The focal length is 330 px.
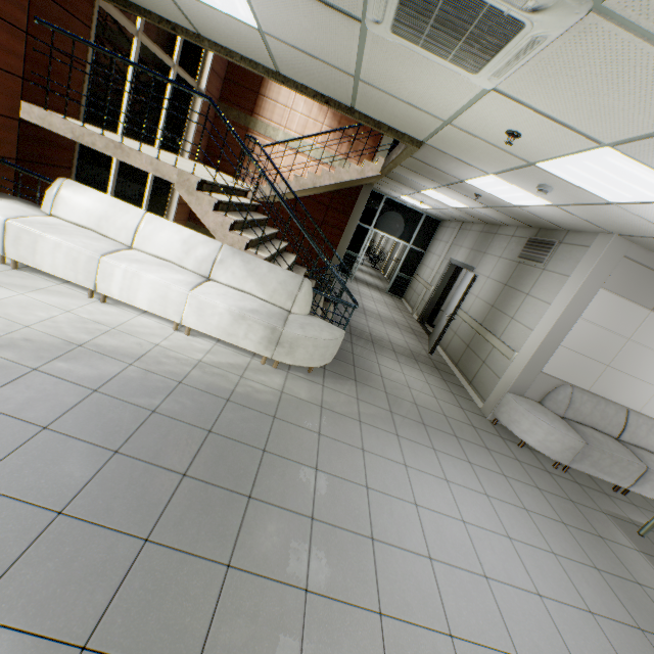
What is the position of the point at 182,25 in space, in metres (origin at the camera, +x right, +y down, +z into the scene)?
(-1.71, -3.57, 3.87)

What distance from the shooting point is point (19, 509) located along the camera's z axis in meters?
1.79

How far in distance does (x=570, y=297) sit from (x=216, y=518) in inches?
212

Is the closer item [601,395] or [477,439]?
[477,439]

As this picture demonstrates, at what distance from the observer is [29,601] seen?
149 centimetres

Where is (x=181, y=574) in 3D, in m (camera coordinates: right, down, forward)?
(-0.81, 1.38, 1.82)

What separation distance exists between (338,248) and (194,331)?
280 inches

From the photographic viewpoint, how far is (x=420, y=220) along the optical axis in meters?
12.1

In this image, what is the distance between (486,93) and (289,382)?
3.39 m

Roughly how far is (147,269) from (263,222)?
3328 millimetres

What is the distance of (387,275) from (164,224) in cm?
1406

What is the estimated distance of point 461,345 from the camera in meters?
7.37

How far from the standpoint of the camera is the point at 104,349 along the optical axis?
128 inches

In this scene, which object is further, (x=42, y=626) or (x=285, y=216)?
(x=285, y=216)

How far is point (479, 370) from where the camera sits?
6355 millimetres

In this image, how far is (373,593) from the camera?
2.15 metres

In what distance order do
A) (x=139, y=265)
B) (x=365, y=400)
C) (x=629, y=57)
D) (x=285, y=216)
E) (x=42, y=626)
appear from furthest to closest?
(x=285, y=216) → (x=365, y=400) → (x=139, y=265) → (x=629, y=57) → (x=42, y=626)

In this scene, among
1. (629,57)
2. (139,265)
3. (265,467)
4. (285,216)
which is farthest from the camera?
(285,216)

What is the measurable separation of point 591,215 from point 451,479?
3.75m

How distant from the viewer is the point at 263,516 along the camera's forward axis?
2326 millimetres

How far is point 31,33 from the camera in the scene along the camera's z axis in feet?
13.3

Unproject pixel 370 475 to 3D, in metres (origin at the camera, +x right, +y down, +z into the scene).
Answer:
(0.42, 1.43, 3.15)
